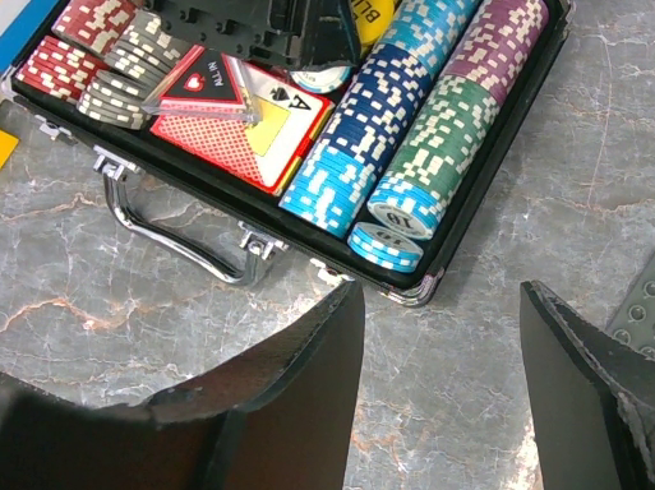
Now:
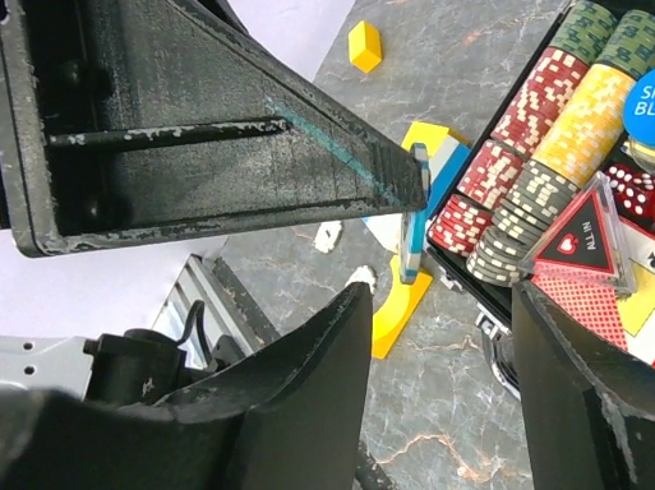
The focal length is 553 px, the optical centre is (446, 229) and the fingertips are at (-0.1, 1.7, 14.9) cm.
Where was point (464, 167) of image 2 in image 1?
[60, 6]
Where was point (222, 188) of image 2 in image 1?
out of view
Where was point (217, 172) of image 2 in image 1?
out of view
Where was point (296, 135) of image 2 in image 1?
out of view
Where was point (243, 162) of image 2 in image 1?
out of view
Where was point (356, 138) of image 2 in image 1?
out of view
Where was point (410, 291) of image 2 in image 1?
out of view
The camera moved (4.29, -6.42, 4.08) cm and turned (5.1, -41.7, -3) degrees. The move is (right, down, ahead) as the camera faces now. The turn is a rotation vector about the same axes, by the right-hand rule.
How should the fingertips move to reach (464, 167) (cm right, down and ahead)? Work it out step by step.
Same point in image 1: (60, 6)
Lens distortion: small
Without the rotation = (60, 6) rotated by (-5.1, 41.7, 3) degrees = (524, 88)
Disparity in y = 88 - 167 = -79 px
Pixels from centre = 88 - 229 = -141 px
Depth = (focal length × move down - pixels from centre × move ahead) / disparity = (553 × (-6.42) - (-141) × 4.08) / (-79) = (-3550.26 - (-575.28)) / (-79) = -2974.98 / (-79) = 37.7 cm
Right of the camera = (x - centre x) × depth / focal length = (464 - 446) × 37.7 / 553 = 1.2 cm
Down from the camera = (y - centre y) × depth / focal length = (167 - 229) × 37.7 / 553 = -4.2 cm
From the fingertips = (right, down, depth) - fingertips = (1.2, -4.2, 37.7) - (-0.1, 1.7, 14.9) = (1.3, -5.9, 22.8) cm
If I closed now, would that point be between the fingertips? no
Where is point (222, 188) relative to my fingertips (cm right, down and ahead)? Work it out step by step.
Same point in image 1: out of view, so can't triangulate
Estimated depth ≈ 13.0 cm
Right of the camera = (x - centre x) × depth / focal length = (222 - 446) × 13.0 / 553 = -5.3 cm
Down from the camera = (y - centre y) × depth / focal length = (188 - 229) × 13.0 / 553 = -1.0 cm
From the fingertips = (right, down, depth) - fingertips = (-5.3, -1.0, 13.0) - (-0.1, 1.7, 14.9) = (-5.2, -2.7, -1.9) cm
If I closed now, would that point be between the fingertips? no
